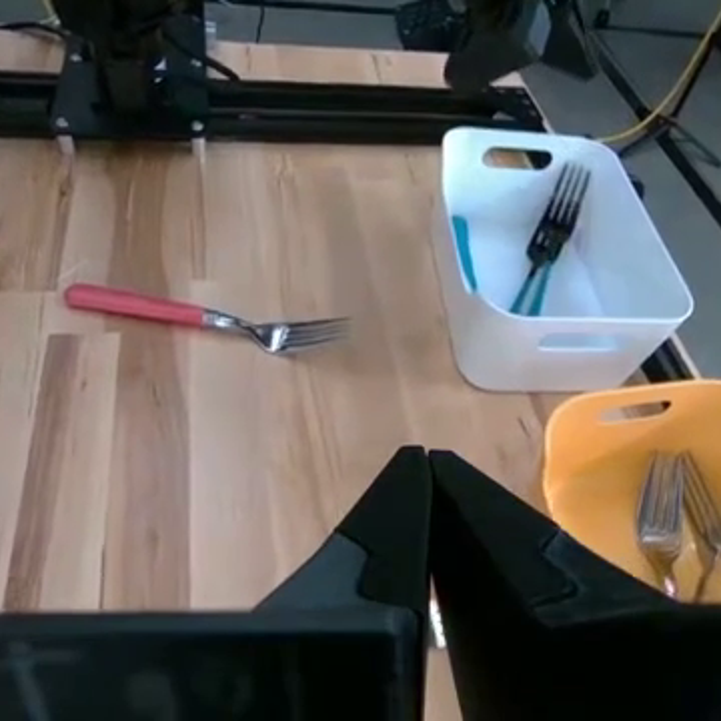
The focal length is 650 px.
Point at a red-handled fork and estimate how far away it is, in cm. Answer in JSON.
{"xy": [277, 337], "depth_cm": 43.9}
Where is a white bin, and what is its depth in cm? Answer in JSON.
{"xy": [615, 301], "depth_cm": 47.8}
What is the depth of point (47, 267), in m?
0.453
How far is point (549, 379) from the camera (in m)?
0.427
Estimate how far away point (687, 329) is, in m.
1.804
